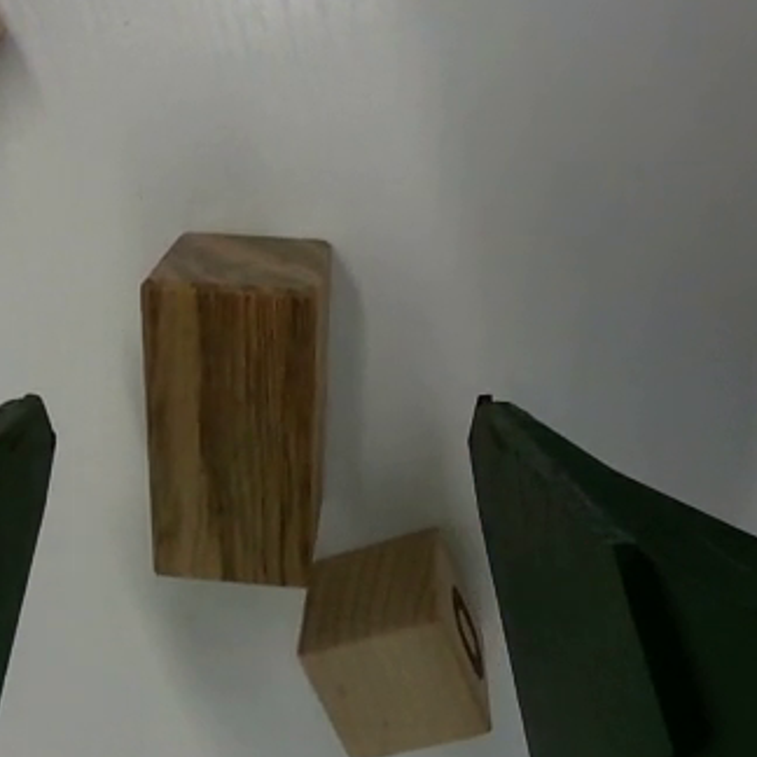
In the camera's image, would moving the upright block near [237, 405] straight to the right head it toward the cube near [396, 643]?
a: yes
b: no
a
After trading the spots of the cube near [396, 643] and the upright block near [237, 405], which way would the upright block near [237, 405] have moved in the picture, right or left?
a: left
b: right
b
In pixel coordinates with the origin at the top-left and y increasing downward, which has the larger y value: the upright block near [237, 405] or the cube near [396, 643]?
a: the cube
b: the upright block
a
